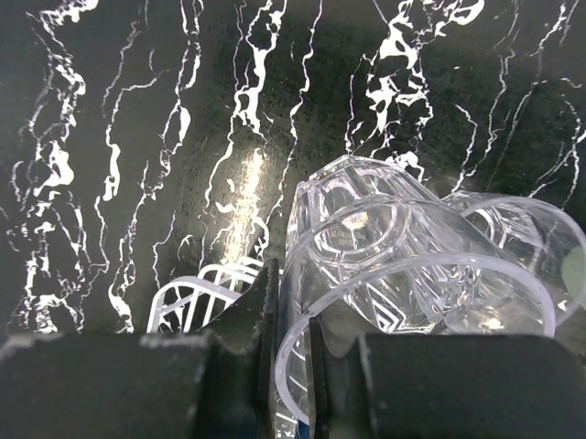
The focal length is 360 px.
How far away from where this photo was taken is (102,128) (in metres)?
0.309

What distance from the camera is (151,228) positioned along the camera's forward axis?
323 millimetres

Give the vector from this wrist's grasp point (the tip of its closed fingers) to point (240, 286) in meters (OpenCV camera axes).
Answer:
(-0.048, 0.037, 0.171)

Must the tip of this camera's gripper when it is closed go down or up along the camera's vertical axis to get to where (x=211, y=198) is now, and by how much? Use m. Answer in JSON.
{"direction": "up", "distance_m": 0.041}

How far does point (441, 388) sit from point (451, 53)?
0.276 metres

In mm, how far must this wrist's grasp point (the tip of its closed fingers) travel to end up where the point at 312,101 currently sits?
169

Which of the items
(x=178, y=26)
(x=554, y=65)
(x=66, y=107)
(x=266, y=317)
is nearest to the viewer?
(x=266, y=317)

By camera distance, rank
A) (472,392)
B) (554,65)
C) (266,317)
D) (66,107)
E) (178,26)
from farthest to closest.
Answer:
(66,107) > (178,26) > (554,65) > (266,317) > (472,392)

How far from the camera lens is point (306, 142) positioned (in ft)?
0.926

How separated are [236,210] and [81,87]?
171 mm

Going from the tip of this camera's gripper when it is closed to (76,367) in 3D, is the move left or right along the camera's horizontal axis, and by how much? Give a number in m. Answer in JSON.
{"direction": "left", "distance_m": 0.018}

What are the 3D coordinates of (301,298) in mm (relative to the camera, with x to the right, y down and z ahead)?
(1, 22, 105)

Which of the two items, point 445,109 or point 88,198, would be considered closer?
point 445,109

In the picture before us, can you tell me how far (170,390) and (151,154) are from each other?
306 mm

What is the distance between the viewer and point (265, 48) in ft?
0.891

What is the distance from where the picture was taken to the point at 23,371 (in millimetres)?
32

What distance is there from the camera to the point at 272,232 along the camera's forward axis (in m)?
0.304

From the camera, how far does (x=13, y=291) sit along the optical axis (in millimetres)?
367

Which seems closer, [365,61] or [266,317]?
[266,317]

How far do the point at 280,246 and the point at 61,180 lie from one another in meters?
0.213

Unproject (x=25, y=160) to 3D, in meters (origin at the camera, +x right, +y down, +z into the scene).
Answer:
(-0.252, -0.059, 0.329)

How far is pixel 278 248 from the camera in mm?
306

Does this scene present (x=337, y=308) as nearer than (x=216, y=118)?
Yes

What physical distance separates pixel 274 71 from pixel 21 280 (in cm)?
32.8

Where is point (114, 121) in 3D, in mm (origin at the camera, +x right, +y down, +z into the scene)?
(-156, -88, 306)

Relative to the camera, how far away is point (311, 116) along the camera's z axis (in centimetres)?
27.7

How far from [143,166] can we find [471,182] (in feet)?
0.881
